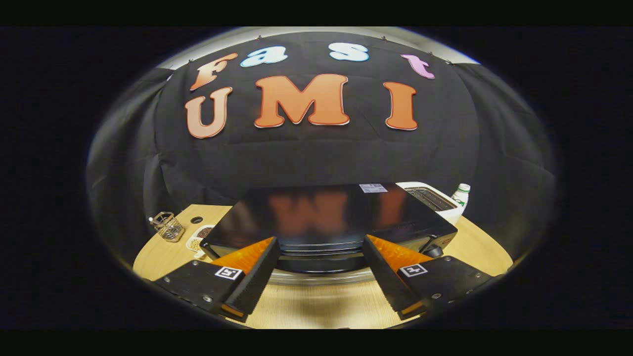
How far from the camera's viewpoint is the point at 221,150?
65.1 centimetres

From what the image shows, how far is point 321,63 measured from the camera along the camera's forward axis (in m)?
0.524

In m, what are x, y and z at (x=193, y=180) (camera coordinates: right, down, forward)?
(-0.717, -0.024, 0.703)

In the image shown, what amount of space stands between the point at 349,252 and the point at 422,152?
769 millimetres

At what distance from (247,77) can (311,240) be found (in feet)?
2.590

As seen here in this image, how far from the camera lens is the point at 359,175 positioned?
72.4 cm

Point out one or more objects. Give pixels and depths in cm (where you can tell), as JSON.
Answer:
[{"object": "silvery bar", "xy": [322, 278], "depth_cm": 27.3}, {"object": "wooden table", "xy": [474, 247]}, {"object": "white bottle", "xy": [461, 196]}, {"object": "white divided dish", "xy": [198, 241]}, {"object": "toaster oven", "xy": [326, 217], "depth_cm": 23.7}, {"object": "small white sticker", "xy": [373, 188]}]

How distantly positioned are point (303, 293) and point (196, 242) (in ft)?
1.223

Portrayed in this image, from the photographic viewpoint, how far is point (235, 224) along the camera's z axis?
0.704 feet

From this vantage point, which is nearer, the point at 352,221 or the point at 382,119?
the point at 352,221

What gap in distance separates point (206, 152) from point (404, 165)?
98.4 centimetres

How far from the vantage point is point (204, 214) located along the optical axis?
577 millimetres

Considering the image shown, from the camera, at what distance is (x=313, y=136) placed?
0.653 meters

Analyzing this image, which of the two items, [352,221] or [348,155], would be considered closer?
[352,221]

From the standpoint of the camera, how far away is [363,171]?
71.8 centimetres

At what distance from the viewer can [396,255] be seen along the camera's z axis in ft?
0.346

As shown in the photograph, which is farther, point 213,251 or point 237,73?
point 237,73

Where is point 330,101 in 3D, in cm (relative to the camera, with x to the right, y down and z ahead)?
(3.8, -39.7, 59.4)
